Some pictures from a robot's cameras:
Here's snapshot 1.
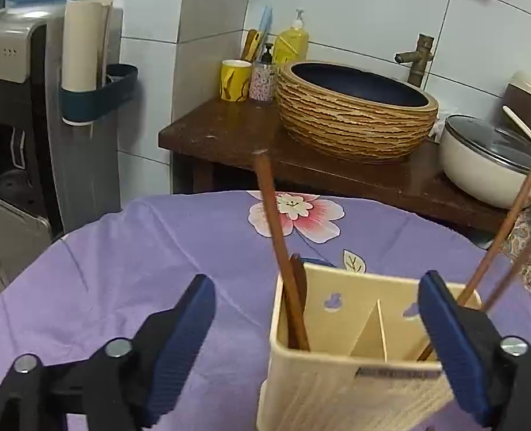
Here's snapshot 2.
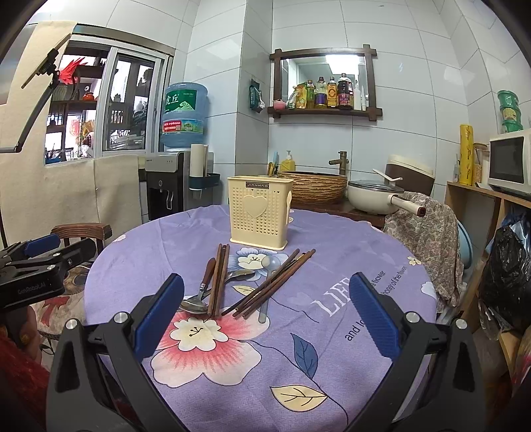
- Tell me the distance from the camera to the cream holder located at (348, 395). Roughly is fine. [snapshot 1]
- 8in
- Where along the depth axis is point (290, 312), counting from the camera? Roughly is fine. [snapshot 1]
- 9in
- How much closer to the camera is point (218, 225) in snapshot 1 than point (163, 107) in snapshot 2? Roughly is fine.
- 24in
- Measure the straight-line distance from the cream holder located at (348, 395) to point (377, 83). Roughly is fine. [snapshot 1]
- 34in
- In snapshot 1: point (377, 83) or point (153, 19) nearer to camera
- point (153, 19)
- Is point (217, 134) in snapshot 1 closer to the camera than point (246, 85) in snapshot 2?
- yes
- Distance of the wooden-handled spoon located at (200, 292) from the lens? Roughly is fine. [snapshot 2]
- 11in
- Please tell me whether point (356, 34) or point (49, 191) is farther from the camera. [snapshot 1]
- point (356, 34)
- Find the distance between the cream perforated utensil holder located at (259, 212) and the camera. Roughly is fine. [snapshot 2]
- 18in
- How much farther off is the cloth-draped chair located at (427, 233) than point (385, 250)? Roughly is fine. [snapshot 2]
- 9in
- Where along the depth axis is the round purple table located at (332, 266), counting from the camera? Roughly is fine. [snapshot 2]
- 15in
